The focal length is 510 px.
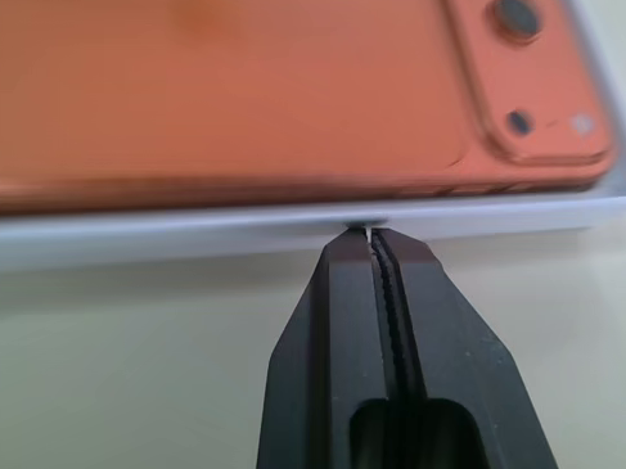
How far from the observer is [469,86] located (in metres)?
0.12

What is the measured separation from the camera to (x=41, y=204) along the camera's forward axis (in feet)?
0.28

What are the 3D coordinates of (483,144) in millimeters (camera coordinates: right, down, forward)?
(40, -21, 118)

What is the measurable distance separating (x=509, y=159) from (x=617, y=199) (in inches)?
1.79

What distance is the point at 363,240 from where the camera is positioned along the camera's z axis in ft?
0.28

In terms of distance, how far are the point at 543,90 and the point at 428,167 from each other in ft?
0.16

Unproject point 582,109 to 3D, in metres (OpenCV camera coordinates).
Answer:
(0.073, -0.034, 0.134)

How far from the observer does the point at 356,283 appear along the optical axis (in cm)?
7.3

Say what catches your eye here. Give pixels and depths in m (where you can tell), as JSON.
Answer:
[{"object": "phone", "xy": [214, 57]}, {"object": "white box", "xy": [305, 233], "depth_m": 0.103}]

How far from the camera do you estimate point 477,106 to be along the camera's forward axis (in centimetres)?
12.2

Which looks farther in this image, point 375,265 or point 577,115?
point 577,115

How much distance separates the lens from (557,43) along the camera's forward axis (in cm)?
14.0

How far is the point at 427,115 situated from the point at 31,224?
8.3 cm

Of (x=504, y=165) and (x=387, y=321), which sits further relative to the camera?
(x=504, y=165)

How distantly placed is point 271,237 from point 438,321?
0.04 metres

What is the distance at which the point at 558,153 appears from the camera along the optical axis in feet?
0.41

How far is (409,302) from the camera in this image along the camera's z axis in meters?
0.07

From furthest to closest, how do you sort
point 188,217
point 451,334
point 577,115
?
point 577,115
point 188,217
point 451,334
